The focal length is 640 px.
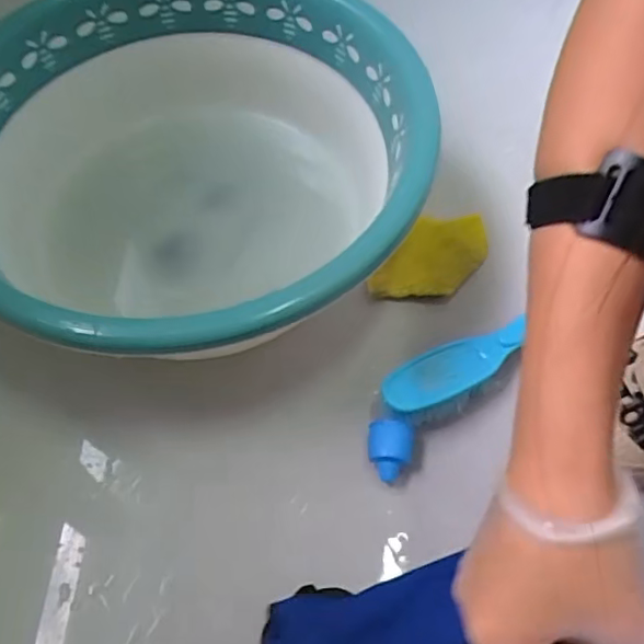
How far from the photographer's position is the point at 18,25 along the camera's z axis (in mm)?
513

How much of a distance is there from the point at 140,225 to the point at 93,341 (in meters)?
0.223

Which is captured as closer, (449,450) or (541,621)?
(541,621)

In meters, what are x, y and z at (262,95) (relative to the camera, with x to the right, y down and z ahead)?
(-0.057, -0.214, 0.607)

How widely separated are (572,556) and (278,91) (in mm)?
484

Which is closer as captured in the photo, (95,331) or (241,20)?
(95,331)

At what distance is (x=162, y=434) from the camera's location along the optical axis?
48.0cm

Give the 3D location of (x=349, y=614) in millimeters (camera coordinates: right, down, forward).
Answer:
(16, 171, 373)

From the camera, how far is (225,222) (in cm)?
59.0

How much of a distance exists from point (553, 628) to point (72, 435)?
36.8 cm

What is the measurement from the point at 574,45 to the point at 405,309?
0.893 ft

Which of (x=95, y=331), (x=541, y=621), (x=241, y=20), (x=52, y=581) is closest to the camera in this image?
(x=541, y=621)

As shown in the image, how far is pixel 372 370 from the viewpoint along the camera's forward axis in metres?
0.511

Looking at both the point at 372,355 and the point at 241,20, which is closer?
the point at 372,355

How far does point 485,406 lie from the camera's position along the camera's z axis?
0.482 meters

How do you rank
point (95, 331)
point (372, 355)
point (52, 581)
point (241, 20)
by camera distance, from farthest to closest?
point (241, 20) > point (372, 355) > point (52, 581) > point (95, 331)

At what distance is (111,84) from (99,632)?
0.457 m

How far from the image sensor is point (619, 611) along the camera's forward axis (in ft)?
0.827

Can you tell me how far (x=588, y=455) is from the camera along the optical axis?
0.839 ft

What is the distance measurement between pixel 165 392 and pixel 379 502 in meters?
0.186

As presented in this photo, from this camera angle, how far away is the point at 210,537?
441 millimetres

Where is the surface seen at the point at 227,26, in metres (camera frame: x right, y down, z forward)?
(-0.086, -0.266, 0.576)

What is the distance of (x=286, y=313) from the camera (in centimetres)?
37.8
